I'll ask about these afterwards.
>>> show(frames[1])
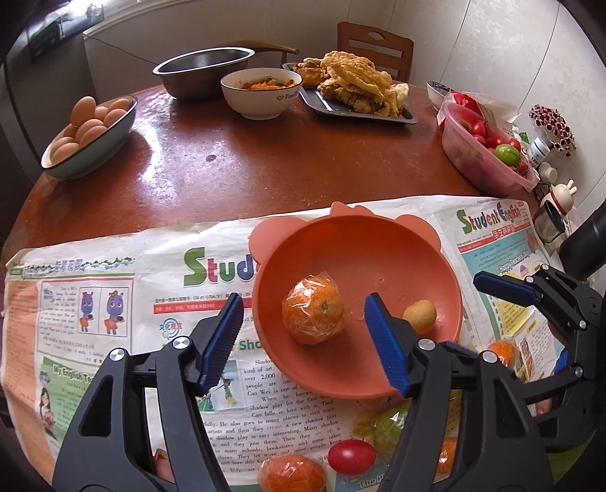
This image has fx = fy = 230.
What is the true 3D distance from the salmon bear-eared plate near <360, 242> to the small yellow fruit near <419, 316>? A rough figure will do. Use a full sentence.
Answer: Measured in 3D, the distance from the salmon bear-eared plate near <360, 242> to the small yellow fruit near <419, 316> is 3 inches.
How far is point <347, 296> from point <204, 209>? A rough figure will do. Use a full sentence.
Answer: Taking depth into account, point <347, 296> and point <204, 209> are 6 inches apart.
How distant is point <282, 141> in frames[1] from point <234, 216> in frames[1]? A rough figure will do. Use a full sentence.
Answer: Measured point to point, point <234, 216> in frames[1] and point <282, 141> in frames[1] are 5 inches apart.
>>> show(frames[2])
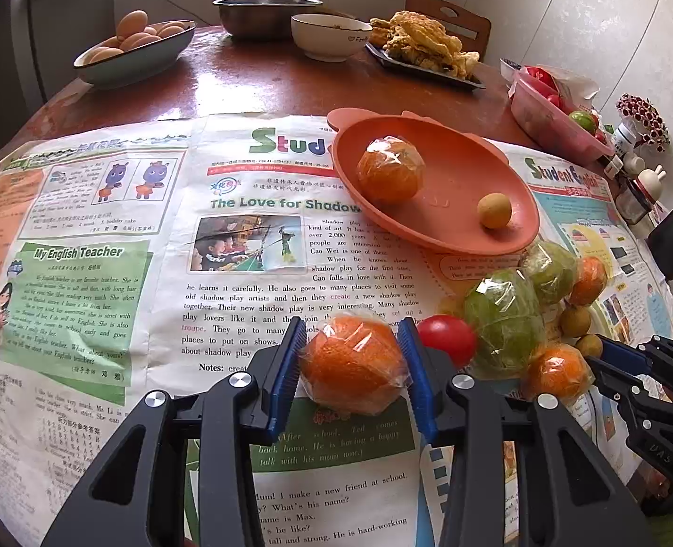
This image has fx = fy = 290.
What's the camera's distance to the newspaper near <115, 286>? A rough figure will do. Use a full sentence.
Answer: The newspaper near <115, 286> has a depth from the camera of 5 inches.
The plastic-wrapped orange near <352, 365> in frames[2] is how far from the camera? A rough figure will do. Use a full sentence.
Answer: The camera's distance to the plastic-wrapped orange near <352, 365> in frames[2] comes out to 4 inches.
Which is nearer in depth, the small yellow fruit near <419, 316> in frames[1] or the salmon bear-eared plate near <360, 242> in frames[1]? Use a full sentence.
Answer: The small yellow fruit near <419, 316> in frames[1] and the salmon bear-eared plate near <360, 242> in frames[1] differ in depth, and the closer of them is the small yellow fruit.
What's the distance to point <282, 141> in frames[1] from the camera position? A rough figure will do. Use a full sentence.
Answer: The distance between the lens and point <282, 141> in frames[1] is 11 inches.
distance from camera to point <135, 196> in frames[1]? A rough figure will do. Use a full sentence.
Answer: The distance between the lens and point <135, 196> in frames[1] is 8 inches.
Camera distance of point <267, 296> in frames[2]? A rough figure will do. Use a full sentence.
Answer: The camera sees point <267, 296> in frames[2] at a depth of 5 inches.
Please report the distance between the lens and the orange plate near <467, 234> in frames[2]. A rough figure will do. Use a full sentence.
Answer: The camera sees the orange plate near <467, 234> in frames[2] at a depth of 7 inches.
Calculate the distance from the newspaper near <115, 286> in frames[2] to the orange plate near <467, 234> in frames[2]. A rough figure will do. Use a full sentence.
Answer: The straight-line distance between the newspaper near <115, 286> in frames[2] and the orange plate near <467, 234> in frames[2] is 9 inches.
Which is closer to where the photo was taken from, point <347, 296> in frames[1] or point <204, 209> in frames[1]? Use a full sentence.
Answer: Comparing point <347, 296> in frames[1] with point <204, 209> in frames[1], the nearer to the camera is point <347, 296> in frames[1].
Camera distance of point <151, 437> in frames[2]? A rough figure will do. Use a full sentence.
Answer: Point <151, 437> in frames[2] is at a depth of 2 inches.
